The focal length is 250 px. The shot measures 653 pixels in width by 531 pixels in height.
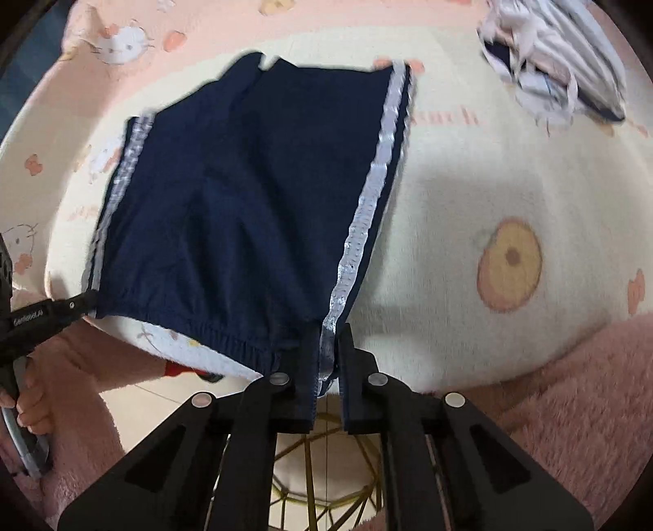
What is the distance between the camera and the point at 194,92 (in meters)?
0.183

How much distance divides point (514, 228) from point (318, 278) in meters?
0.122

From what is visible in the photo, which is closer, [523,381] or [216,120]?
[523,381]

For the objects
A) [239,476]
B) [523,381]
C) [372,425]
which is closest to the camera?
[239,476]

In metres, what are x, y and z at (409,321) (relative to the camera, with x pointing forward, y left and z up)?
(0.122, -0.043, -0.026)

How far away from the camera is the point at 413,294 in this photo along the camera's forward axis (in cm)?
12.4

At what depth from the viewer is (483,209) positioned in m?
0.125

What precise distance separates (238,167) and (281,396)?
140 mm

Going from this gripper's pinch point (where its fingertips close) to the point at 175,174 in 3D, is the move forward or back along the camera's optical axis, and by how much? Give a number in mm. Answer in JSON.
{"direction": "forward", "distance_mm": 34}

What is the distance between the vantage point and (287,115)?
15.3 centimetres

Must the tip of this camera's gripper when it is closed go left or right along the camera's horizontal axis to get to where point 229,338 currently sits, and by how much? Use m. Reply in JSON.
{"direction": "left", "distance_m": 0.054}

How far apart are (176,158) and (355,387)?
0.207 meters

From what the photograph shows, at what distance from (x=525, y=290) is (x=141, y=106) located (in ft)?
1.592

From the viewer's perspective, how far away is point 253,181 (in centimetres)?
14.6

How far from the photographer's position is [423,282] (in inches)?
4.90

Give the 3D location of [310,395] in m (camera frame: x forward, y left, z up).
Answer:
(0.073, 0.004, -0.039)

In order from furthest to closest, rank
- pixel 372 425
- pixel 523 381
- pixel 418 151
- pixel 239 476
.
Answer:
pixel 418 151, pixel 523 381, pixel 372 425, pixel 239 476

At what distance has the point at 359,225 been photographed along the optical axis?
0.132 m

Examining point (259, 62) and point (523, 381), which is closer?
point (523, 381)

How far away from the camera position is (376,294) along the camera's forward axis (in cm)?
12.8

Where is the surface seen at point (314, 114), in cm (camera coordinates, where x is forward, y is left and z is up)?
(14.8, 0.7, 10.7)

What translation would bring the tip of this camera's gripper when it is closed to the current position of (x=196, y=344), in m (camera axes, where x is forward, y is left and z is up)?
(0.007, 0.080, -0.009)

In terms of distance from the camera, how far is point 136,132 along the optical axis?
173 millimetres

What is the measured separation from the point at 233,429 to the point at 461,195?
0.516 ft

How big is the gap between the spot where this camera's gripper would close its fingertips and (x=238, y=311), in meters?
0.051

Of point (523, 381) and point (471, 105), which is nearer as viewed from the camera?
point (523, 381)

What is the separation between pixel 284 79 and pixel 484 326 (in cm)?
22.8
